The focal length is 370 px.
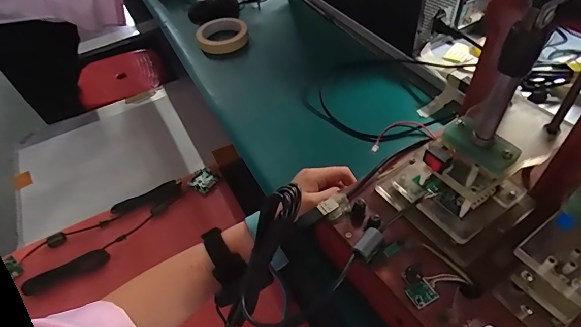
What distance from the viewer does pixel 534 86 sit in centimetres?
54.6

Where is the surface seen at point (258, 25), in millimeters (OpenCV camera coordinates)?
(-69, -293, 796)

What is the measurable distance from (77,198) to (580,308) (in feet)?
3.17

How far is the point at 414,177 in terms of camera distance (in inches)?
14.55

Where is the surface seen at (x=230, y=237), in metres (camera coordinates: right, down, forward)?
(-0.068, 0.083, 0.421)

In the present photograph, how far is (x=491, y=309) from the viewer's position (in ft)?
1.00

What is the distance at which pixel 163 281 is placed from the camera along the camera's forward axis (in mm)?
398

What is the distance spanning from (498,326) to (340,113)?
0.37 m

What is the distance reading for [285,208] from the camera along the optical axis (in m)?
0.36

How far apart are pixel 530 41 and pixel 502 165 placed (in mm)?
106

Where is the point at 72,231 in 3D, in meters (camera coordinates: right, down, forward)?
(-0.424, 0.133, 0.729)

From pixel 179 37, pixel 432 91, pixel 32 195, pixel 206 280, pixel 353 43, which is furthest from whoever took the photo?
pixel 32 195

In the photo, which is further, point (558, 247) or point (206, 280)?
point (206, 280)

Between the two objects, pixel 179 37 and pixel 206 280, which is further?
pixel 179 37

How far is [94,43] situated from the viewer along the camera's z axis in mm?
1208

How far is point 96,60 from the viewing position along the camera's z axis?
3.841 feet

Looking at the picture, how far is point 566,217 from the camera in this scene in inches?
11.79

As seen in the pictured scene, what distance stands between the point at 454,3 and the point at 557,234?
42.4 cm

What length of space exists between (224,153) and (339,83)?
375mm

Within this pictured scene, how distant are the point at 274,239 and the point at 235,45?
455 mm

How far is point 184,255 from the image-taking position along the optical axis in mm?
413

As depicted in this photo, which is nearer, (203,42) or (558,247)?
(558,247)

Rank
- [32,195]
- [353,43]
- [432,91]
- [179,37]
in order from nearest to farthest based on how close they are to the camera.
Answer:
[432,91]
[353,43]
[179,37]
[32,195]
